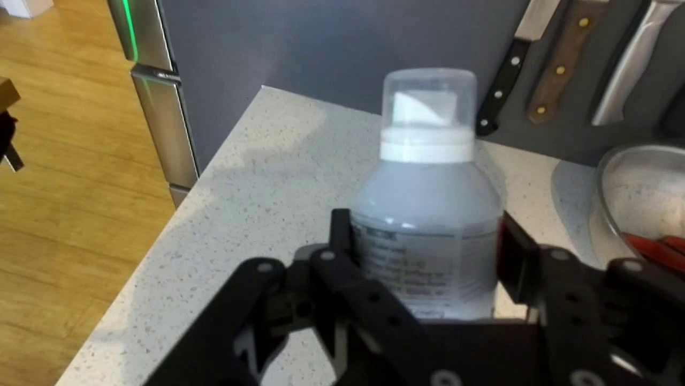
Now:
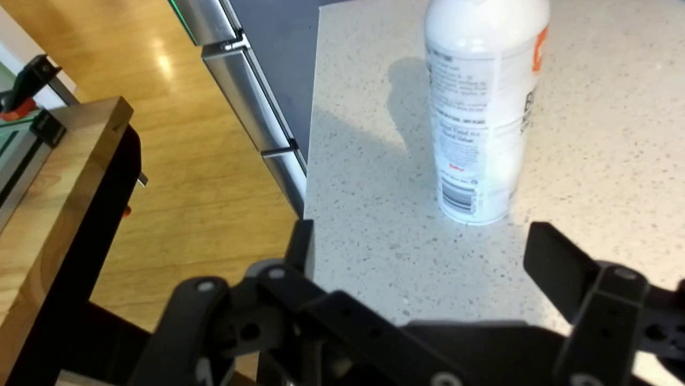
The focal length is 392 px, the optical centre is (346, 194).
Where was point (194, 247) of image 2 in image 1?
[86, 228]
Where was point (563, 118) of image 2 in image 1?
hidden
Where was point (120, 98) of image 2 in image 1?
[6, 81]
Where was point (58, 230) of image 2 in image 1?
out of view
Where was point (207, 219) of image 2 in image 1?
[115, 204]
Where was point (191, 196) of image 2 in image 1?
[111, 173]
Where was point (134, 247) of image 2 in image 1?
[21, 202]
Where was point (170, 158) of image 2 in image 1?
[110, 124]
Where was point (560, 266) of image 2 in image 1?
on the gripper
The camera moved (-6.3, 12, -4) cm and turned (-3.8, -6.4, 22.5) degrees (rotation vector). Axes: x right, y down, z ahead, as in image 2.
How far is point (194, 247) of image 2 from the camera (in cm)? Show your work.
Match in image 1: (86, 228)
Lens distortion: small
With the camera's turn undone = (86, 228) rotated by (3.8, 6.4, -22.5) degrees = (171, 283)
Disparity in y = 283 - 247 = 36 px
Pixels from centre = 283 - 194 = 89 px
Depth = (focal length × move down - pixels from centre × move ahead) / disparity = (392 × 12 - 89 × (-4)) / 36 = (4704 - (-356)) / 36 = 5060 / 36 = 140.6 cm
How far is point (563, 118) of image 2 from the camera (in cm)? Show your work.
Match in image 1: hidden, so can't triangulate
Estimated depth ≈ 32.6 cm
